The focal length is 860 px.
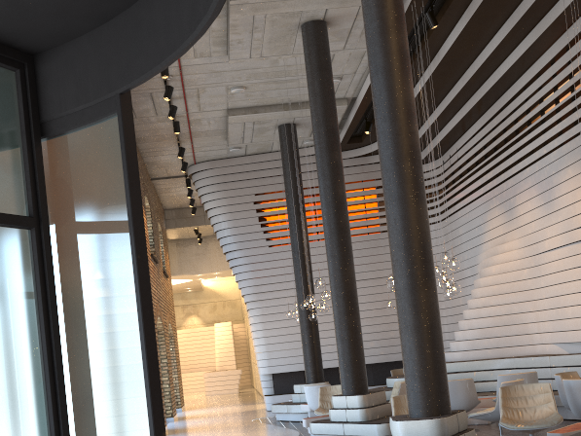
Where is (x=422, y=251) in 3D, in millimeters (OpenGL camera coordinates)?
(1161, -300, -7597)

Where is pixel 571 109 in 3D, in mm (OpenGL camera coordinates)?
(3910, 1487, -12333)

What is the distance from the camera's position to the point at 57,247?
348cm

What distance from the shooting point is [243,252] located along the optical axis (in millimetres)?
20686

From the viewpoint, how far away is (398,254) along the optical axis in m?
7.63

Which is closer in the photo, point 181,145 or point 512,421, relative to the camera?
point 512,421

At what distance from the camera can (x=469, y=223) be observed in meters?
17.4

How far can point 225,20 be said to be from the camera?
12501 millimetres

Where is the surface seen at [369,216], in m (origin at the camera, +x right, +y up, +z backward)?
(1.84, 0.02, -20.34)

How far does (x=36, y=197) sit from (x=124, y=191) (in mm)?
410

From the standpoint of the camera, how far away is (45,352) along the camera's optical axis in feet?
10.9

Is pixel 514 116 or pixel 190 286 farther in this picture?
pixel 190 286

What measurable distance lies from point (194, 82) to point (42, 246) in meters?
11.8

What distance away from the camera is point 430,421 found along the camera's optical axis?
7184 millimetres

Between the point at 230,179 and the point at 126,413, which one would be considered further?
the point at 230,179

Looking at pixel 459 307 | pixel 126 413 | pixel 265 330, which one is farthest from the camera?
pixel 265 330

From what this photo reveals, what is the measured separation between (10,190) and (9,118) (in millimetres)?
293

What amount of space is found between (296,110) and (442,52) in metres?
3.71

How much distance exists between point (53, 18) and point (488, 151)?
13.8 m

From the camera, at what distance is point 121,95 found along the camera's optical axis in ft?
10.8

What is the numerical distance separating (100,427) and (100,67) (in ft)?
4.58

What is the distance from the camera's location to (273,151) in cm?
2064

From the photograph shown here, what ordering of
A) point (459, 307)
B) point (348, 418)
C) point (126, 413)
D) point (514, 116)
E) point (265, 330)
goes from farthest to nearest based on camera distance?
point (265, 330) → point (459, 307) → point (514, 116) → point (348, 418) → point (126, 413)
